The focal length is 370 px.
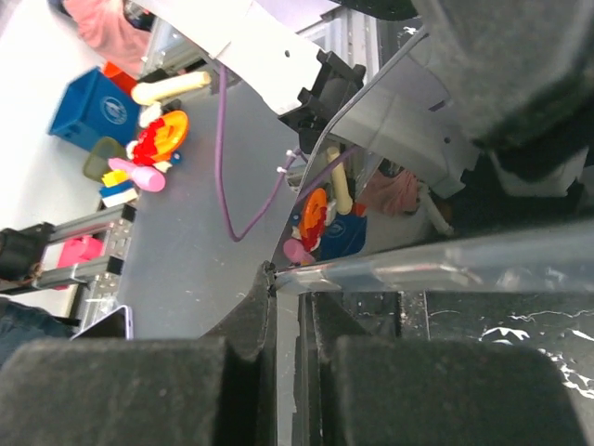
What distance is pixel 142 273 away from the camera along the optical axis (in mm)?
631

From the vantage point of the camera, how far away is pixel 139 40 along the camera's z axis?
1117 millimetres

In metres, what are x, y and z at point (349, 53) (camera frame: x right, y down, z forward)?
(0.082, -0.275, 0.574)

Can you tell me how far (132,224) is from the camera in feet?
2.32

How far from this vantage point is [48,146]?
206.6cm

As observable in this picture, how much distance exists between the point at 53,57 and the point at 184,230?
7.301 feet

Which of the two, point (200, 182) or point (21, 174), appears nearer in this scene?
point (200, 182)

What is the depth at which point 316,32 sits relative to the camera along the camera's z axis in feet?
2.09

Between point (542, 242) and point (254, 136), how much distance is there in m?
0.60

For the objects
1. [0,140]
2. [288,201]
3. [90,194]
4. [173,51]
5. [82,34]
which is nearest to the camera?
[288,201]

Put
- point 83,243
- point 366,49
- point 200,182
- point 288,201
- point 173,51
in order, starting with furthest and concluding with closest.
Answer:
1. point 173,51
2. point 83,243
3. point 200,182
4. point 366,49
5. point 288,201

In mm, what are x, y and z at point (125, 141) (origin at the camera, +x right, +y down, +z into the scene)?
(-1009, -499, 2124)

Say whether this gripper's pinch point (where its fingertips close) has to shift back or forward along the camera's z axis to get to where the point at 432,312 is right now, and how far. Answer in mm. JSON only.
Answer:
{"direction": "forward", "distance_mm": 212}

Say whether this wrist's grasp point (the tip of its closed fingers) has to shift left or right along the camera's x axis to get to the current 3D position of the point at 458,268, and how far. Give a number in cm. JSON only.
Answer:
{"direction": "right", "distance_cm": 2.1}

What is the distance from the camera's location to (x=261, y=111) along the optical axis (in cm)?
62.7

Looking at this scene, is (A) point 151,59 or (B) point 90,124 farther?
(B) point 90,124

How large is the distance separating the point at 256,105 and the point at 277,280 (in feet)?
1.89

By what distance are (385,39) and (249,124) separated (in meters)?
0.26

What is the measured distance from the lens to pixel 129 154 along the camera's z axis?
2.446 feet

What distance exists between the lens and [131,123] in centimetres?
215.8

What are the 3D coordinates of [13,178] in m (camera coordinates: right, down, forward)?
(-1.503, -0.253, 1.902)

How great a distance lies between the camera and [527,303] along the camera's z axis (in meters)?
0.32

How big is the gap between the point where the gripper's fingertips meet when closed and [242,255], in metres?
0.38

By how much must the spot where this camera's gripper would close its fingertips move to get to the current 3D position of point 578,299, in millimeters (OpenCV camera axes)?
(239, 42, 155)

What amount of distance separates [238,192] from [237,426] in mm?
551

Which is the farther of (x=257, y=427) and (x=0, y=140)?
(x=0, y=140)

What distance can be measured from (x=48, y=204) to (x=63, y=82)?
0.76m
